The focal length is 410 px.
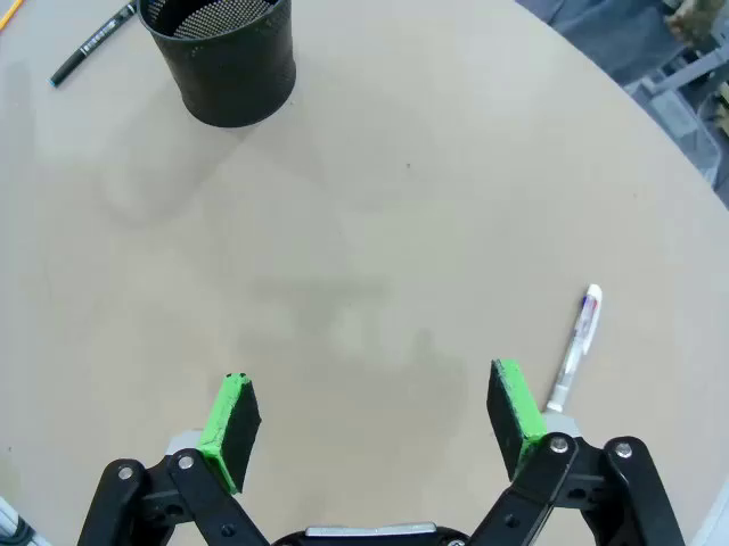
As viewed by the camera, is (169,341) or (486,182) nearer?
(169,341)

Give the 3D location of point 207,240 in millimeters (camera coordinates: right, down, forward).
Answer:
(-97, -25, 241)

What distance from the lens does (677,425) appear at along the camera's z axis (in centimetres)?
28.1

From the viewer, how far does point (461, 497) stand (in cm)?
25.0

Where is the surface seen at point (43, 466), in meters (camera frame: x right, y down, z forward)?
(-0.231, 0.134, 0.210)

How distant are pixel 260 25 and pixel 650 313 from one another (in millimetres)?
343

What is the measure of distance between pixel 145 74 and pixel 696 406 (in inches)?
21.42

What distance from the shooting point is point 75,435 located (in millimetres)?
217

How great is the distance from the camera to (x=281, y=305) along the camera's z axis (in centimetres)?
24.5

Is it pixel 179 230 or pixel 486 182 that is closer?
pixel 179 230

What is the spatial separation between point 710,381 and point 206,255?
44.9 cm

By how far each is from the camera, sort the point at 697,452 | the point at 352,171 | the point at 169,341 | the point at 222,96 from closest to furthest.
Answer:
the point at 222,96, the point at 169,341, the point at 352,171, the point at 697,452

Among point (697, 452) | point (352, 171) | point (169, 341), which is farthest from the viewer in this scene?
point (697, 452)

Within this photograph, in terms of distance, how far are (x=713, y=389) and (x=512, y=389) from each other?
1.162ft

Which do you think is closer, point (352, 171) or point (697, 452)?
point (352, 171)

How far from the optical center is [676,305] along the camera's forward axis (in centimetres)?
28.8

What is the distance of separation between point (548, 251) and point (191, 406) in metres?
0.26

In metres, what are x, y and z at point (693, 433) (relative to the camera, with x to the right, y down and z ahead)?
(0.312, 0.146, 0.284)

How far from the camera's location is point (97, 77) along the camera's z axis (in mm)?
237

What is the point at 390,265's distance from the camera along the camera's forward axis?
25.6 centimetres

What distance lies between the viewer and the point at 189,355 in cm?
23.4

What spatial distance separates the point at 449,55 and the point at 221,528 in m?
0.32

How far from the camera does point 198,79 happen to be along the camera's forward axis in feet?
0.64
